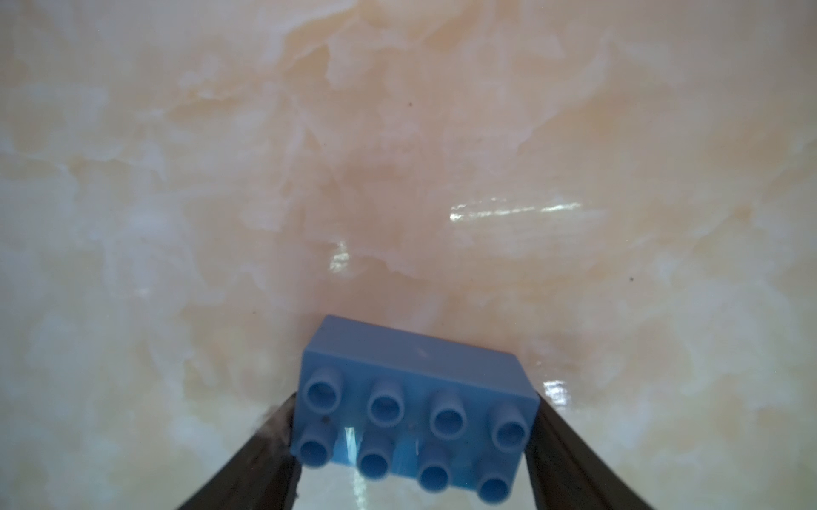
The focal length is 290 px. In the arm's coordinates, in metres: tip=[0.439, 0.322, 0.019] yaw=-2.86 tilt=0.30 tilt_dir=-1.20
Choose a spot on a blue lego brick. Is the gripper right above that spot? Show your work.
Blue lego brick: pixel (415, 406)
Going straight down, the gripper lands at: (408, 414)
Error right in the picture ≈ 0.003 m
Error up in the picture ≈ 0.017 m
Picture right, in the arm's axes = (cos(yaw), sin(yaw)) = (cos(-2.86), sin(-2.86)) = (-0.961, -0.278)
Picture up, in the arm's axes = (-sin(yaw), cos(yaw)) = (0.278, -0.961)
Move = error right × picture right + error up × picture up = 0.003 × (-0.961, -0.278) + 0.017 × (0.278, -0.961) = (0.002, -0.017) m
New position = tip + move = (0.439, 0.322) + (0.002, -0.017) = (0.441, 0.305) m
Length of the move = √(0.002² + (-0.017)²) = 0.017 m
Lined up (within 0.02 m)? 0.017 < 0.02, so yes
